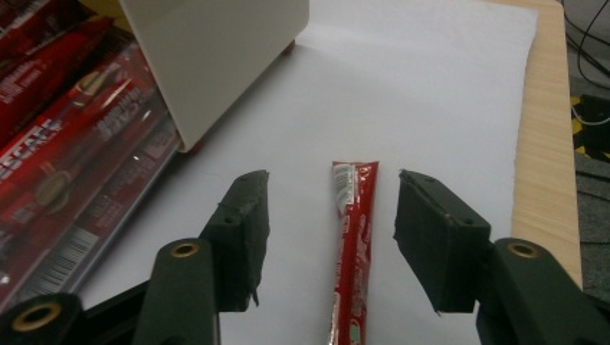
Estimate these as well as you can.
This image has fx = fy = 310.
- depth reading for the box at column 215, row 65: 16.5cm
- depth at the packet at column 354, row 237: 13.6cm
- point column 318, row 20 or point column 246, row 28 nearer camera: Point column 246, row 28
- the packet at column 354, row 237 / the box at column 215, row 65 distance: 11.4cm
- point column 25, row 29/point column 373, row 51 farther from lens: Point column 373, row 51
- larger camera distance point column 537, row 250 or point column 190, row 194: Point column 190, row 194
